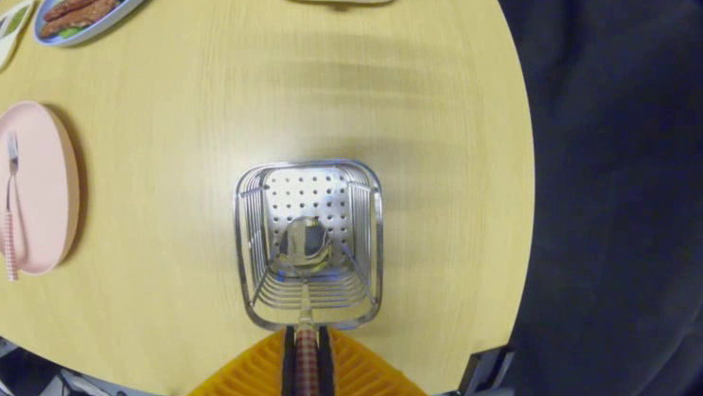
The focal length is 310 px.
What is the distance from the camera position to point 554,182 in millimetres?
638

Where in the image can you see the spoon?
[307,297]

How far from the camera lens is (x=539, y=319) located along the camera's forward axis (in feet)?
2.030

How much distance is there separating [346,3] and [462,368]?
1.538ft

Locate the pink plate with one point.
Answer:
(36,179)

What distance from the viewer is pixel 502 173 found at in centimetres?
27.6

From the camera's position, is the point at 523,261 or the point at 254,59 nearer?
the point at 254,59

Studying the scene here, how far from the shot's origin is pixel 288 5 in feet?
0.773

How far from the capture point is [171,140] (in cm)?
23.1

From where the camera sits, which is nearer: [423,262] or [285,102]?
[285,102]

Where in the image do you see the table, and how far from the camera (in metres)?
(235, 70), 0.235 metres

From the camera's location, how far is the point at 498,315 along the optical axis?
28.5 cm

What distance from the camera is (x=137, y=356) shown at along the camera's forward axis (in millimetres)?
232

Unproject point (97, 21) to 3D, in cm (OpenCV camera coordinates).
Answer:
(-24.6, -20.9, 16.7)

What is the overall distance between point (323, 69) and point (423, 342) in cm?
31.6

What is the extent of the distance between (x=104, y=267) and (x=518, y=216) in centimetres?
42.9

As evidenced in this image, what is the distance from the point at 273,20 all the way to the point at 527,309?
90.6 cm

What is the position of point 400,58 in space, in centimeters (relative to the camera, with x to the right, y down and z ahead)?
(4.9, -14.9, 25.5)

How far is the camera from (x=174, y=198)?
234mm
